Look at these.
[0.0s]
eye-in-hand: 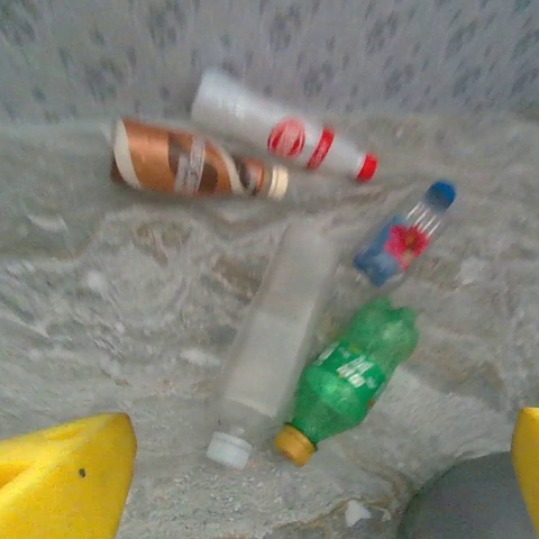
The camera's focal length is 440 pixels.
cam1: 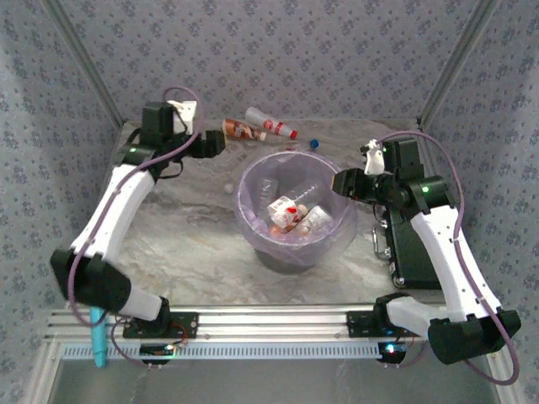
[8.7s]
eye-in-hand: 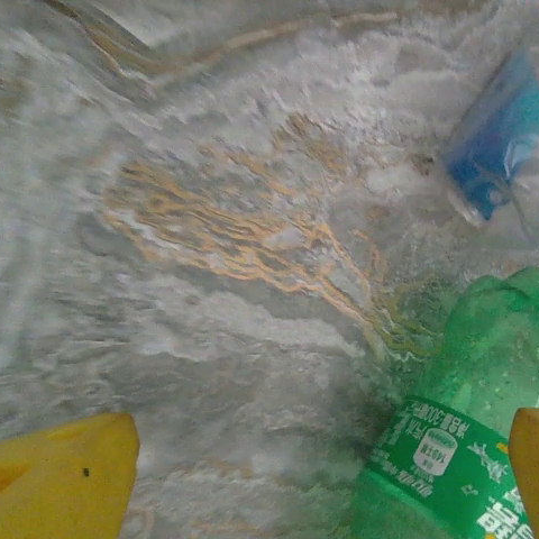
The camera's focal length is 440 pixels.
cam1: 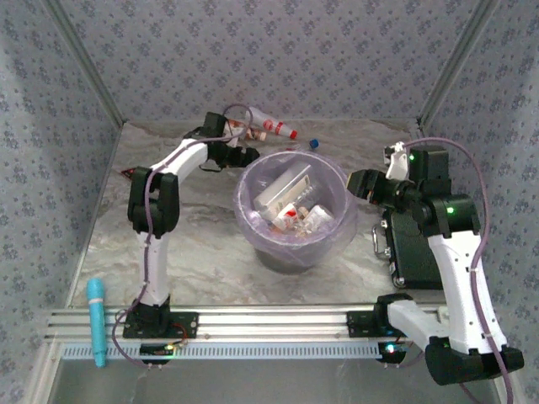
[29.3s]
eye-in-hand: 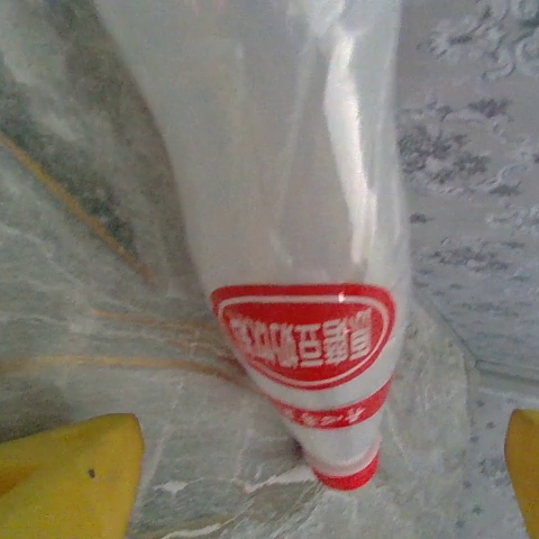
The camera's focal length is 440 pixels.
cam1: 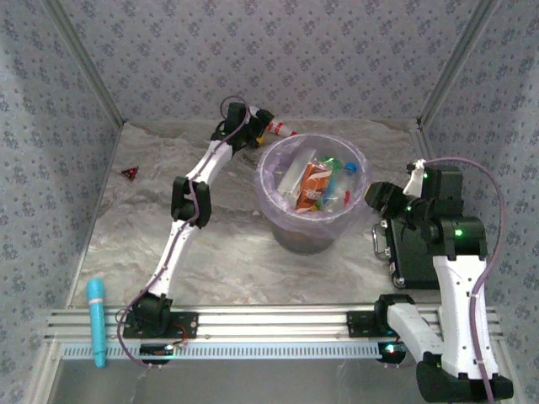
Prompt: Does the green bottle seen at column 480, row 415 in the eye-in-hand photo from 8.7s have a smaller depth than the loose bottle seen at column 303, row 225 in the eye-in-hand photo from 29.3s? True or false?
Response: false

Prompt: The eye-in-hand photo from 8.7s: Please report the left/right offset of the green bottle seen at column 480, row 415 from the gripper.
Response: right 0.052 meters

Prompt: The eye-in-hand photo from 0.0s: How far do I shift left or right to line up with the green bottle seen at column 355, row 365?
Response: right 0.027 meters

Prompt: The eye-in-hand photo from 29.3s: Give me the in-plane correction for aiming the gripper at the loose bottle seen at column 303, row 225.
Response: left 0.003 meters, then up 0.045 meters

